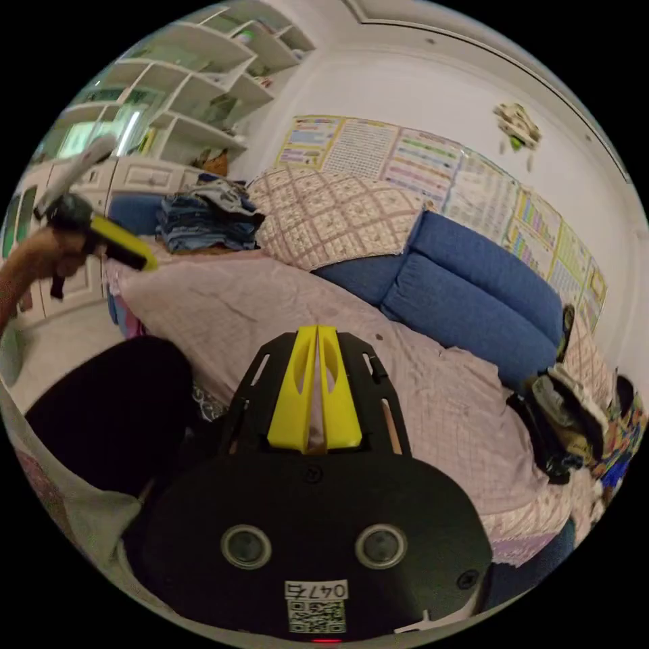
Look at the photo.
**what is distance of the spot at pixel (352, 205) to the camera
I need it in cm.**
100.3 centimetres.

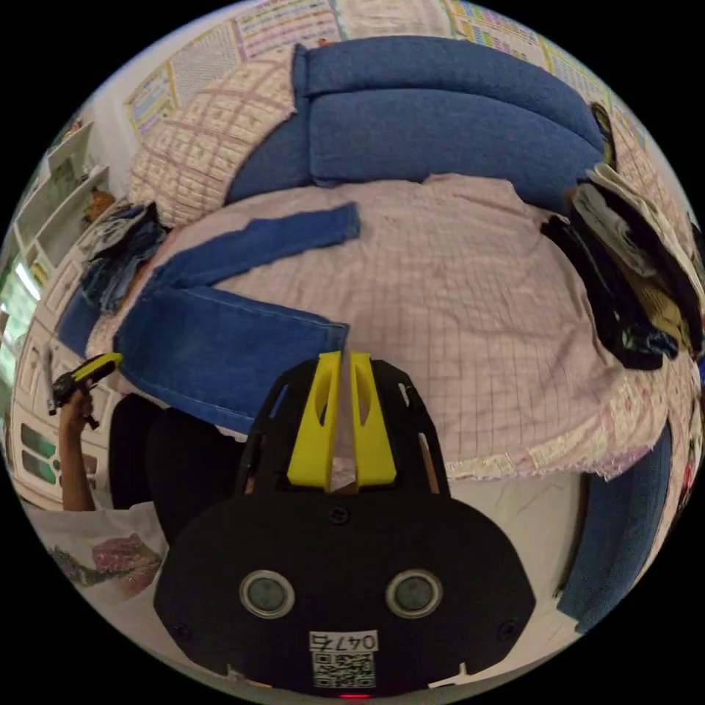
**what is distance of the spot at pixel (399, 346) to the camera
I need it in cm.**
31.5 centimetres.

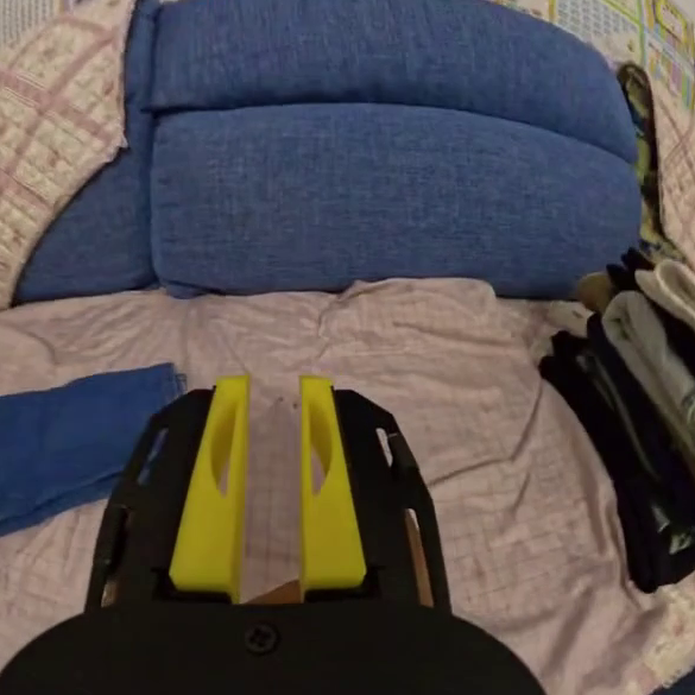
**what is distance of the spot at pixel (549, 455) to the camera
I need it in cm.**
48.0 centimetres.

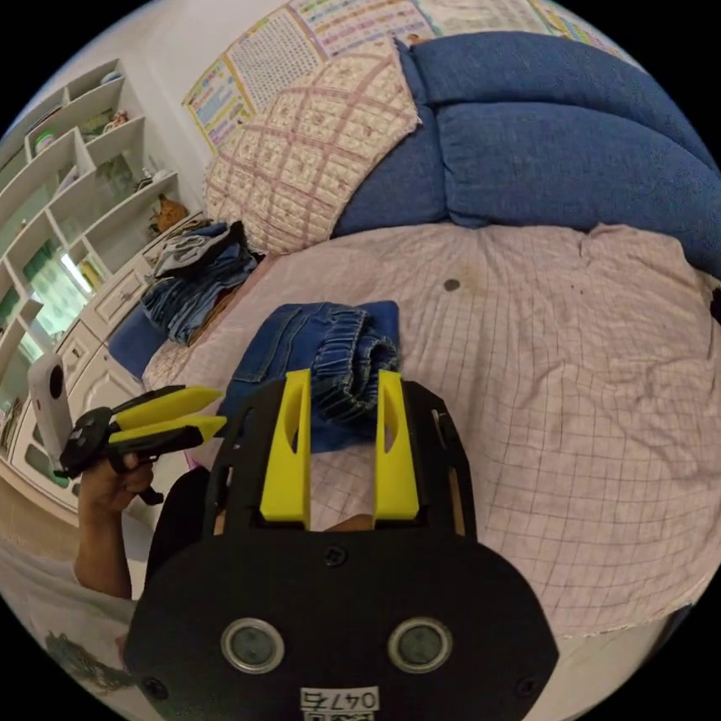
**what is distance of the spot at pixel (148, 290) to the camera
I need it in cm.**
77.9 centimetres.

